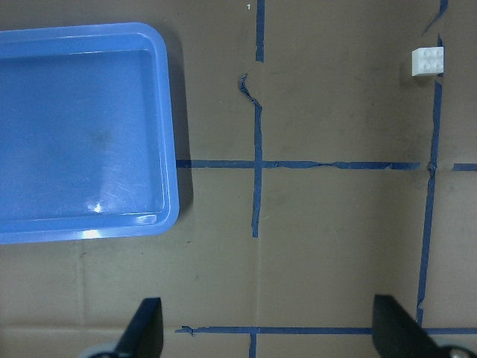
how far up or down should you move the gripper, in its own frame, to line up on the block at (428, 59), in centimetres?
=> 17.7 up
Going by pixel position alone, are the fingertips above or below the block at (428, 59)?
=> Below
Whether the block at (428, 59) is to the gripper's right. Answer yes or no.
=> Yes
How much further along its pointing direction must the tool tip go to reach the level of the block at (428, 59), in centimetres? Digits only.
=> 29.5
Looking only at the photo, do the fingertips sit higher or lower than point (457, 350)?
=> Higher
